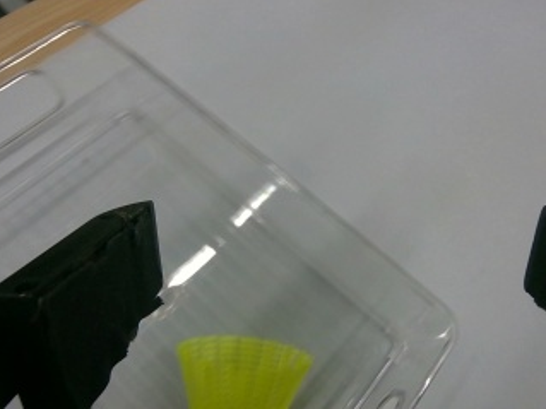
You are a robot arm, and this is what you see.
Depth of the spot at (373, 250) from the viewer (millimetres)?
234
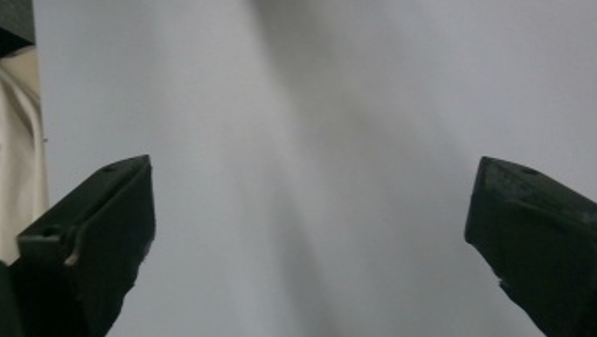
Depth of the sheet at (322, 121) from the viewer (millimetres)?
247
